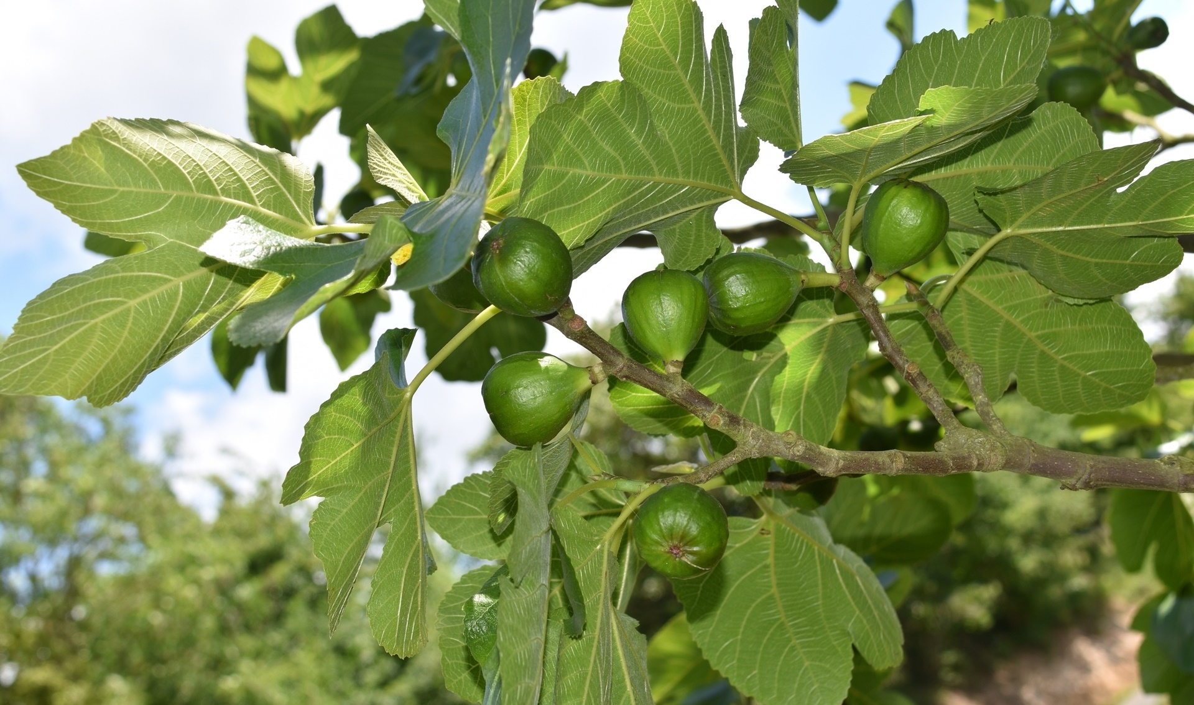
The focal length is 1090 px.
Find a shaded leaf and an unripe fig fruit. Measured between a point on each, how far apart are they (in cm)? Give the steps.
Shaded leaf: pixel (368, 497), depth ≈ 47.0 cm
Unripe fig fruit: pixel (533, 396), depth ≈ 43.5 cm
Offset across the image ≈ 8.5 cm
Depth offset = 47.0 − 43.5 = 3.5 cm
Total distance = √(offset across the image² + depth offset²) = √(8.5² + 3.5²) = 9.2 cm
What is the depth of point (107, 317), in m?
0.459
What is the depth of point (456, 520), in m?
0.551
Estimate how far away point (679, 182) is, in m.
0.459
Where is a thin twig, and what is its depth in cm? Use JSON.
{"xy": [899, 354], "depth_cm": 47.9}
